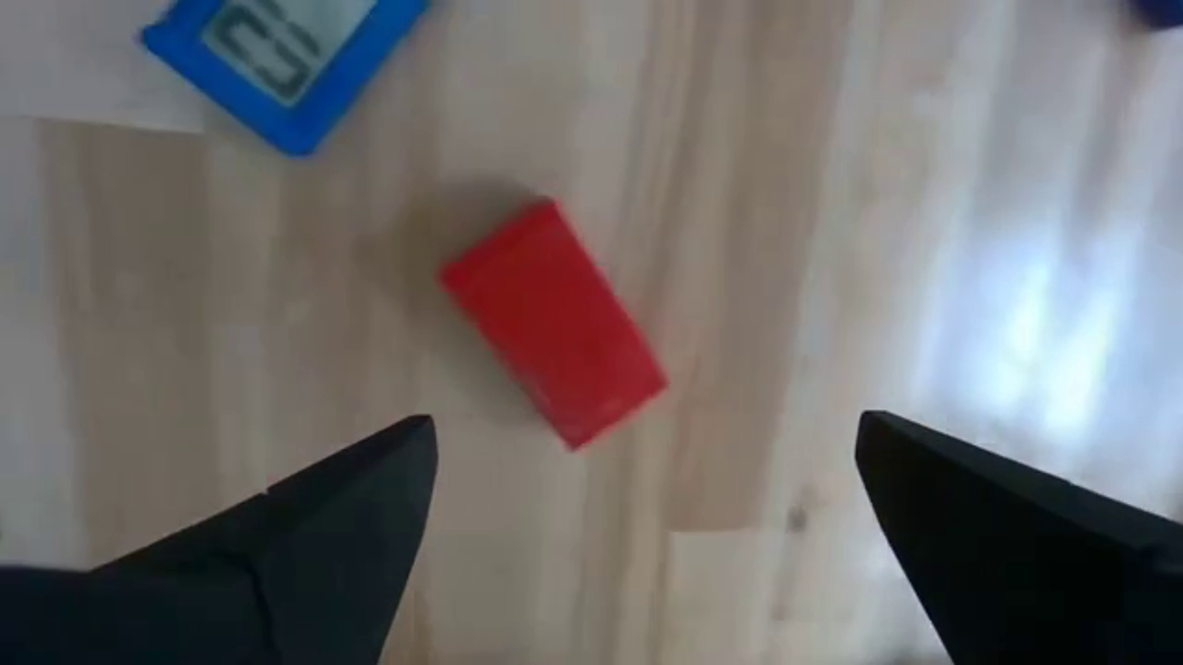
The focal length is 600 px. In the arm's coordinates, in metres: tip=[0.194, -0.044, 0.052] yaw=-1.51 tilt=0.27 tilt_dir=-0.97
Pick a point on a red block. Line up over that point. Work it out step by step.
Red block: pixel (553, 324)
Going straight down, the gripper lands at: (598, 359)
Error right in the picture ≈ -0.012 m
Error up in the picture ≈ 0.011 m
Picture right, in the arm's axes = (cos(yaw), sin(yaw)) = (cos(-1.51), sin(-1.51)) = (0.061, -0.998)
Picture up, in the arm's axes = (-sin(yaw), cos(yaw)) = (0.998, 0.061)
Move = error right × picture right + error up × picture up = -0.012 × (0.061, -0.998) + 0.011 × (0.998, 0.061) = (0.010, 0.013) m
Goal = tip + move = (0.194, -0.044) + (0.010, 0.013) = (0.204, -0.031) m
Length of the move = √(0.010² + 0.013²) = 0.016 m
Lined up before the move (within 0.02 m)? 0.016 < 0.02, so yes
